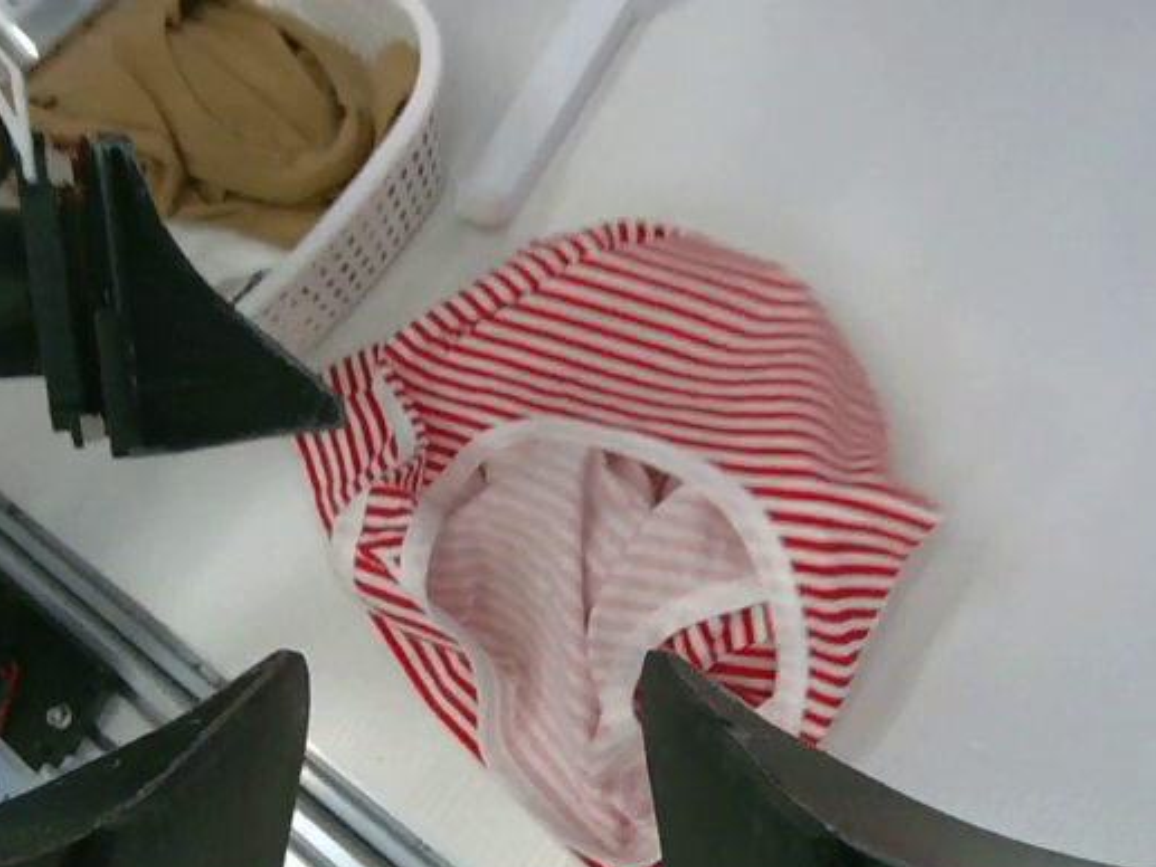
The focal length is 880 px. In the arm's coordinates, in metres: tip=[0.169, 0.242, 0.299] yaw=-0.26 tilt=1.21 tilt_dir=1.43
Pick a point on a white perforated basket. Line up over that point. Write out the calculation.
White perforated basket: at (307, 289)
Going straight down, the gripper lands at: (647, 772)
Gap right in the picture ≈ -0.158 m
Gap up in the picture ≈ 0.245 m
Picture right, in the arm's axes = (cos(yaw), sin(yaw)) = (cos(-0.26), sin(-0.26)) = (0.966, -0.257)
Picture up, in the arm's axes = (-sin(yaw), cos(yaw)) = (0.257, 0.966)
Move = gap right × picture right + gap up × picture up = -0.158 × (0.966, -0.257) + 0.245 × (0.257, 0.966) = (-0.090, 0.277) m
Target = tip + move = (0.169, 0.242) + (-0.090, 0.277) = (0.079, 0.519) m
Length of the move = √((-0.090)² + 0.277²) = 0.291 m
Lined up before moving (within 0.02 m)? 0.291 ≥ 0.02, so no
